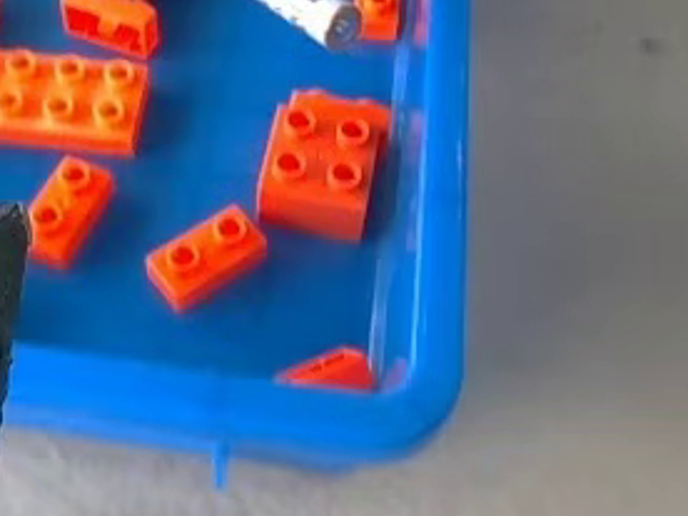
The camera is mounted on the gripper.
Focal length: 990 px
**Question:** In this picture, how far from the camera is the orange bricks at pixel <41, 95>? (Use can't see it if it's out of view.)
**Answer:** 28 centimetres.

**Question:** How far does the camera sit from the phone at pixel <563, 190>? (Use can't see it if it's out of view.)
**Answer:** can't see it

